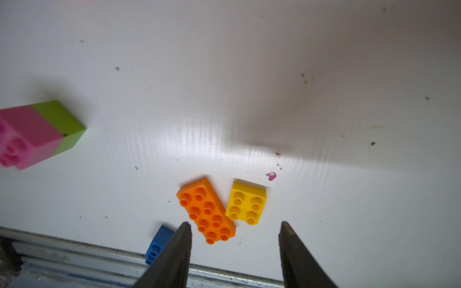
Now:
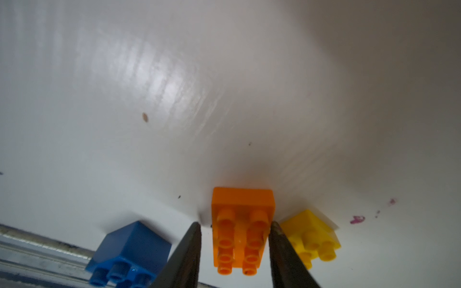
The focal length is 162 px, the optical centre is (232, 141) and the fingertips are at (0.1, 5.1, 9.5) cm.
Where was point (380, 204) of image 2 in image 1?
[272, 158]
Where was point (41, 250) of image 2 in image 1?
[120, 258]
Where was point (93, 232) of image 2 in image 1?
[146, 240]
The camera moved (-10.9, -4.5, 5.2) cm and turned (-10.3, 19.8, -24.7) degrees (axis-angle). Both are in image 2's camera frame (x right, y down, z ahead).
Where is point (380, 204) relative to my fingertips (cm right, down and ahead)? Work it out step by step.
Match in image 1: (272, 158)
Lens distortion: small
Without the rotation = (272, 158) rotated by (10.3, -19.8, 24.7) degrees = (212, 132)
Parallax in x = 212 - 380 = -168 px
Pixels from centre = 212 - 232 = -20 px
Depth = (focal length * move right - pixels from centre * move ahead) / parallax = (162 * (-10.9) - (-20) * 5.2) / (-168) = (-1765.8 - (-104)) / (-168) = -1661.8 / (-168) = 9.9 cm
Right of the camera ≈ 9.1 cm
Down from the camera ≈ 3.6 cm
From the fingertips = (right, down, depth) - fingertips = (9.1, 3.6, 9.9) - (0.1, 5.1, 9.5) = (9.0, -1.5, 0.4) cm
Between the fingers? no
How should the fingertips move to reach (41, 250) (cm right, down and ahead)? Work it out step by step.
Match in image 1: (120, 258)
Lens distortion: small, but non-square pixels can throw off triangulation
Depth ≈ 11.6 cm
Right of the camera ≈ -13.8 cm
Down from the camera ≈ 7.3 cm
From the fingertips = (right, down, depth) - fingertips = (-13.8, 7.3, 11.6) - (0.1, 5.1, 9.5) = (-13.9, 2.2, 2.1) cm
Between the fingers? no
